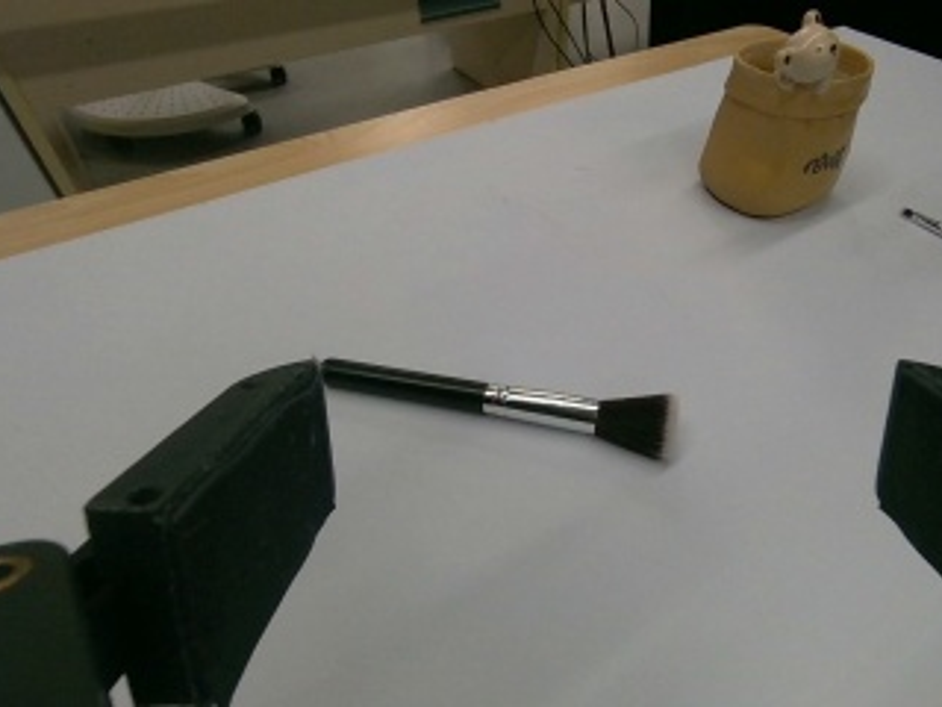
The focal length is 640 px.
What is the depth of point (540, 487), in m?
0.238
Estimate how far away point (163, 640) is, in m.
0.062
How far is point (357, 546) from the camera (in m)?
0.220
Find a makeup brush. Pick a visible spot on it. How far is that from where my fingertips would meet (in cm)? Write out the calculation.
Where the fingertips would meet: at (593, 395), depth ≈ 11.4 cm
Makeup brush: at (628, 419), depth ≈ 24.7 cm
Ahead = object depth − fingertip depth = 24.7 − 11.4 = 13.3 cm
Right of the fingertips ≈ 2.5 cm
Down from the fingertips ≈ 1.8 cm
Straight-line distance = √(ahead² + right² + down²) = √(13.3² + 2.5² + 1.8²) = 13.7 cm
